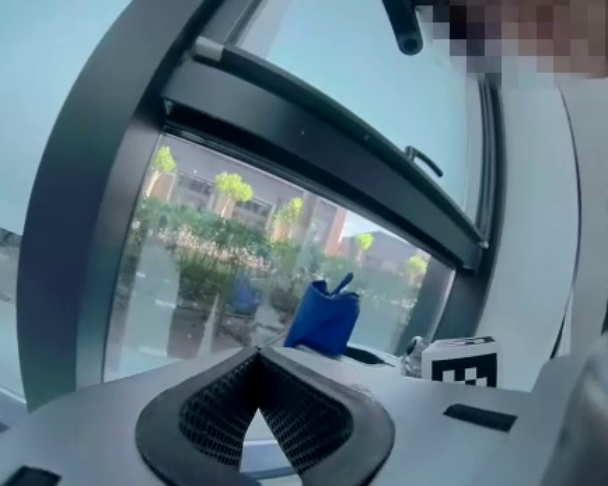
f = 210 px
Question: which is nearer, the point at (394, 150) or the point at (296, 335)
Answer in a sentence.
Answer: The point at (296, 335) is the nearer one.

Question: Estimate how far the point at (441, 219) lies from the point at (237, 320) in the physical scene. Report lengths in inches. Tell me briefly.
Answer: Close to 19.0 inches.

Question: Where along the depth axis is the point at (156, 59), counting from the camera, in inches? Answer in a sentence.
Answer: It's about 5.1 inches away.

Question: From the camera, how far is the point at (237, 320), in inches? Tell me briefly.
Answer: Somewhere near 14.5 inches.

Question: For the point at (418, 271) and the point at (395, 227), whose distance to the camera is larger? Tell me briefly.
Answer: The point at (418, 271), I'd say.

